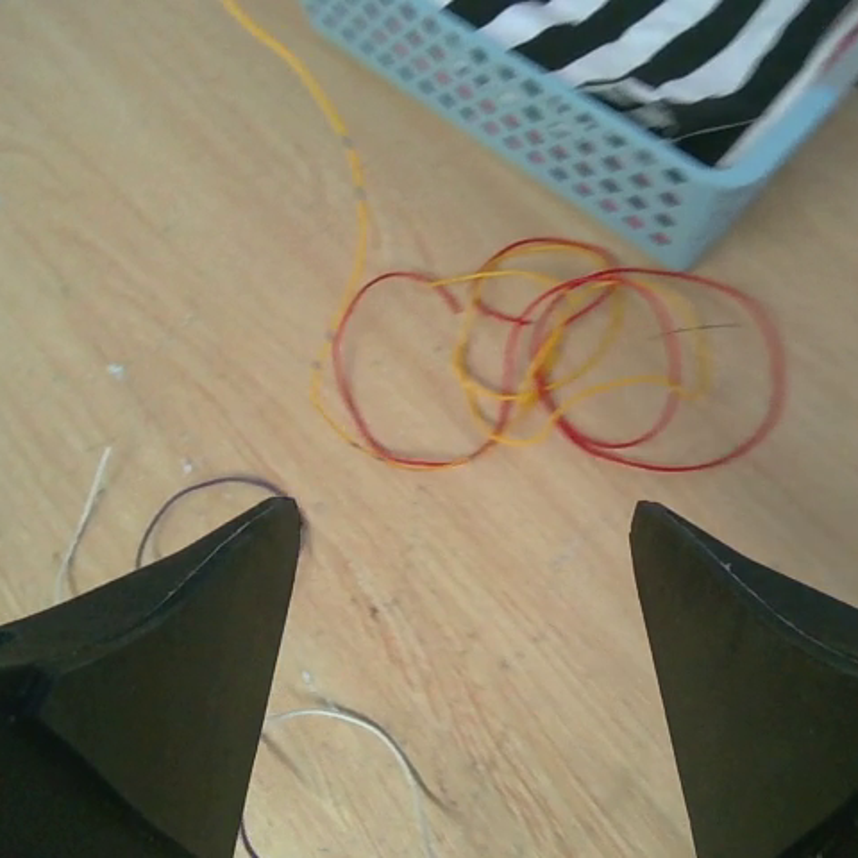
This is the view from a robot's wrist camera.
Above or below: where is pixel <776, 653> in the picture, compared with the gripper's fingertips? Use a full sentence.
In the picture, pixel <776, 653> is below the gripper's fingertips.

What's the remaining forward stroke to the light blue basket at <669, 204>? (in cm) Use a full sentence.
Ignoring sideways offset, the light blue basket at <669, 204> is ahead of the fingertips along the gripper's axis by 17.9 centimetres.

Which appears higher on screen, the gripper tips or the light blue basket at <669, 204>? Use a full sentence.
In the image, the light blue basket at <669, 204> appears higher than the gripper tips.

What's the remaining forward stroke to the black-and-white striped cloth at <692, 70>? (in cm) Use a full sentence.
Ignoring sideways offset, the black-and-white striped cloth at <692, 70> is ahead of the fingertips along the gripper's axis by 24.0 centimetres.

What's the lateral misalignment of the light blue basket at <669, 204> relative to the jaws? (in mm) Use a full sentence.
The off-center distance of the light blue basket at <669, 204> from the gripper centerline is 82 millimetres to the right.

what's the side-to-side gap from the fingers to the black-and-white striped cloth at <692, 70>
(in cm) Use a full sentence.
I need to move sideways to line up with the black-and-white striped cloth at <692, 70>, and the move is 9.8 centimetres to the right.

